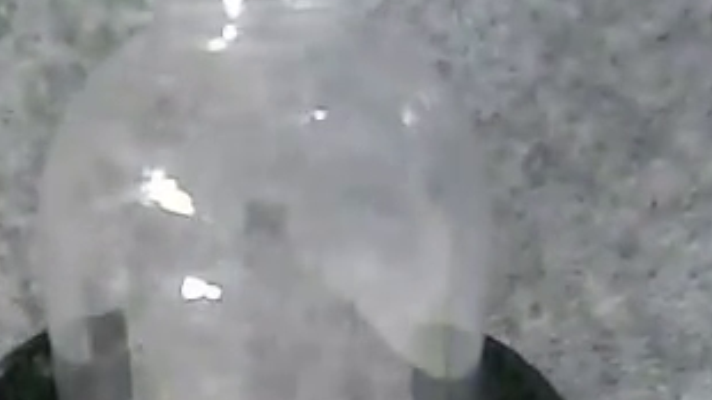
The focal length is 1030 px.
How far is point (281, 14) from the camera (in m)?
0.12
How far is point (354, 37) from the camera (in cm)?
11.7
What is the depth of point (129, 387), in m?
0.13
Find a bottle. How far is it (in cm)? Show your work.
Location: (265, 201)
Endpoints: (44, 289), (483, 289)
Span in the image = 483 - 44 = 439 px
Real span ≈ 5.6 cm
Distance from the camera = focal length · real span / span in the image = 1030 · 5.6 / 439 = 13.1 cm
